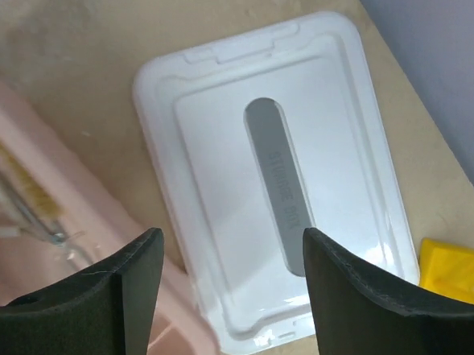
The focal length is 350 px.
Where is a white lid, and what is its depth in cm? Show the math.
Pixel: (261, 180)
Opposite edges: (171, 215), (388, 151)
Size in the image = √((388 - 171)² + (215 - 151)²) = 226 px
Actual size ≈ 21.6 cm
Depth = focal length × actual size / size in the image = 350 × 21.6 / 226 = 33.5 cm
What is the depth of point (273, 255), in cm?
34.5
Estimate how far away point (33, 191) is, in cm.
32.3
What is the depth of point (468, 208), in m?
0.36
